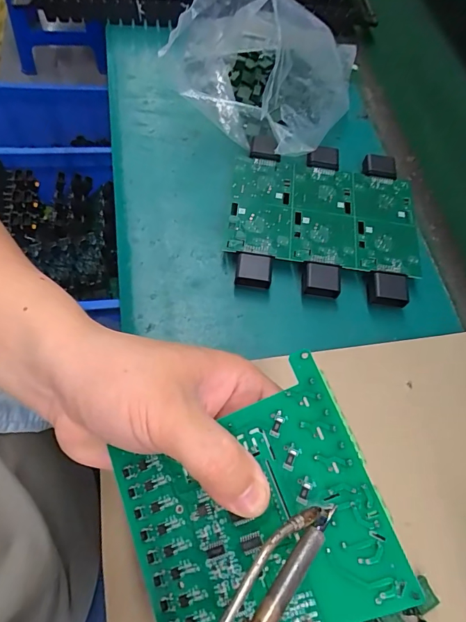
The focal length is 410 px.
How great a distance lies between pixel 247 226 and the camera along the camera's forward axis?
1.222 feet

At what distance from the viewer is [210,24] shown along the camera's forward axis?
0.425 metres

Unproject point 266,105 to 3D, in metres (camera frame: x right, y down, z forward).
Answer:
(0.030, -0.182, 0.361)

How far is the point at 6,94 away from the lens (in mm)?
1231

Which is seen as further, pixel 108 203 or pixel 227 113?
pixel 108 203

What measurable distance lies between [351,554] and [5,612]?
0.667ft

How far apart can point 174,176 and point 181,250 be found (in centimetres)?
9.7

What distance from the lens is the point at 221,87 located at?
0.439 m

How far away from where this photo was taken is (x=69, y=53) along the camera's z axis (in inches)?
68.45

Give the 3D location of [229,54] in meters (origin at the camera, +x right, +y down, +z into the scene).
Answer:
(-0.004, -0.292, 0.464)

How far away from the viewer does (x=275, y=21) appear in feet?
1.304

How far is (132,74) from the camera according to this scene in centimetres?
47.9

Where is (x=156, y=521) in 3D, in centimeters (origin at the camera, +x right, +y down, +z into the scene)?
(-3.8, 10.3, 20.0)

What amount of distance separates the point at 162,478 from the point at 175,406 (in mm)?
47

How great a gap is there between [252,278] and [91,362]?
183mm

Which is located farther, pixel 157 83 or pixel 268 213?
pixel 157 83

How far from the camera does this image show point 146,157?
0.430 metres

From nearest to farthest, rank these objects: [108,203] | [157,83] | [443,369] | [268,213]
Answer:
[443,369] < [268,213] < [157,83] < [108,203]

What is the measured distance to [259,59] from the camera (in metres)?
0.475

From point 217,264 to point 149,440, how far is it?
0.216m

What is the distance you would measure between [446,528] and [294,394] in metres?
0.207

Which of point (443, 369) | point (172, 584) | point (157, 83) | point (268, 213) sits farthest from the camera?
point (157, 83)
